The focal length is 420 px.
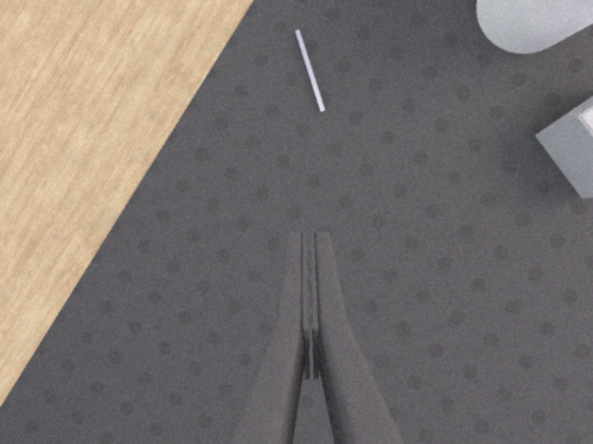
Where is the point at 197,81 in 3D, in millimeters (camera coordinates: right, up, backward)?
(-287, 408, -1224)

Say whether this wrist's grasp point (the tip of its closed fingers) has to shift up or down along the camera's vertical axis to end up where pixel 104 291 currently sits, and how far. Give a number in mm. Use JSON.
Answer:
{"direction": "down", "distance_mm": 37}

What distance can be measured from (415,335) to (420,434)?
0.062m

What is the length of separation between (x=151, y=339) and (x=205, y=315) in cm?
4.0

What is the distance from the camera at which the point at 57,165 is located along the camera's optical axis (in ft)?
4.125

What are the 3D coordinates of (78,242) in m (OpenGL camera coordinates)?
(-0.647, -0.062, -1.249)

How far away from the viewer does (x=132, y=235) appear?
28.3cm

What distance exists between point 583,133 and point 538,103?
0.166 feet

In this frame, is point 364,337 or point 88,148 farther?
point 88,148

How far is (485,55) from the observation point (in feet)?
0.869

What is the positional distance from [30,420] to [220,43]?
1.138 m

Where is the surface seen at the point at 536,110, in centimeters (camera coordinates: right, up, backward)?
(14.9, 6.9, -26.2)

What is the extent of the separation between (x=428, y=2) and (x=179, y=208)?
0.209m

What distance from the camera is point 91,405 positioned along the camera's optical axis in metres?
0.284

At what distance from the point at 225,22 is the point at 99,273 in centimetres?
112.0

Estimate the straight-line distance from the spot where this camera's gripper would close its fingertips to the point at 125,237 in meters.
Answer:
0.203

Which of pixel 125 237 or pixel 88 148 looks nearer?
pixel 125 237

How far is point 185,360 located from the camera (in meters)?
0.279

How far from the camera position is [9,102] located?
1273mm

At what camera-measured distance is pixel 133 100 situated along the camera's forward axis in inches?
48.81

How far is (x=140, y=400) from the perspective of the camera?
0.281 metres

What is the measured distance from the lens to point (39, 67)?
4.155ft

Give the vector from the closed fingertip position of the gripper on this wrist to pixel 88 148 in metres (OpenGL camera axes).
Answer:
(-0.621, 0.229, -1.132)

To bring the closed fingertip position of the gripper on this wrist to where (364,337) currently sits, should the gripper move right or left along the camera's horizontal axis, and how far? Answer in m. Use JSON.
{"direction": "right", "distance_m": 0.040}

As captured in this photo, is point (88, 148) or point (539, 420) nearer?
point (539, 420)
